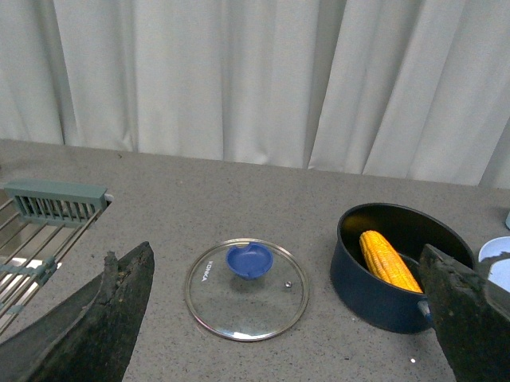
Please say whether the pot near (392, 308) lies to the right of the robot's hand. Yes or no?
Yes.
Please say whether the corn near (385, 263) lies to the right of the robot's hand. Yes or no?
Yes.
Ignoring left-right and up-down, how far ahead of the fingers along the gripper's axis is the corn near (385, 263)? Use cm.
In the pointing direction, the distance still to close between the jaws and the corn near (385, 263) is 23.7 cm.
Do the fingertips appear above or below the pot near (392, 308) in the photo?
The fingertips appear above the pot near (392, 308) in the photo.
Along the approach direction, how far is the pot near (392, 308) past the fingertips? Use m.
Counting only the direction the gripper points, the pot near (392, 308) is ahead of the jaw tips by 0.175 m.
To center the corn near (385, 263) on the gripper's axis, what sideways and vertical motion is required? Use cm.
The sideways and vertical offset from the gripper's axis to the corn near (385, 263) is 16.2 cm right and 21.7 cm down.
